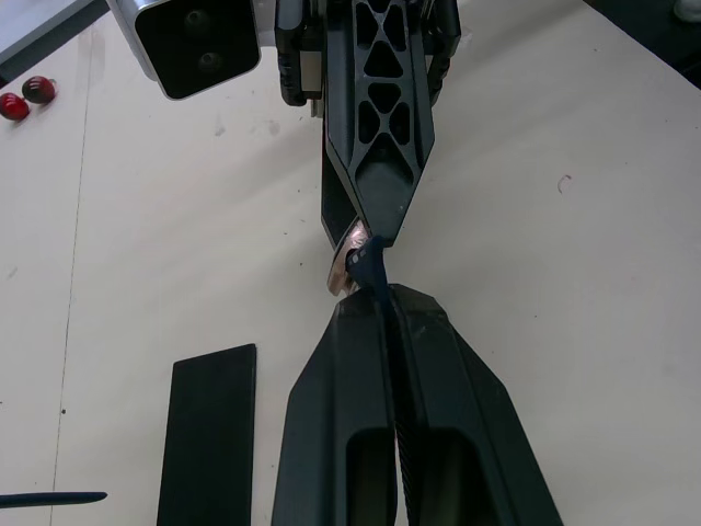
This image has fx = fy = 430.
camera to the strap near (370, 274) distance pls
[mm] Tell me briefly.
The distance from the camera to the strap near (370, 274) is 91 millimetres.

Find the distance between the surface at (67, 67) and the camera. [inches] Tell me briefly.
In this image, the depth of the surface at (67, 67) is roughly 22.0 inches.

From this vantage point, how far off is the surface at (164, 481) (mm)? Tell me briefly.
Relative to the camera, the surface at (164, 481) sits at a depth of 229 millimetres.

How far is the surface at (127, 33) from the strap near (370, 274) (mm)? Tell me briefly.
The 3D distance between the surface at (127, 33) and the strap near (370, 274) comes to 117 millimetres.

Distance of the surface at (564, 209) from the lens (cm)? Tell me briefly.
From the viewpoint of this photo, the surface at (564, 209) is 20.7 centimetres away.

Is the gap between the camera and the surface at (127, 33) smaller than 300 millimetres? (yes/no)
yes

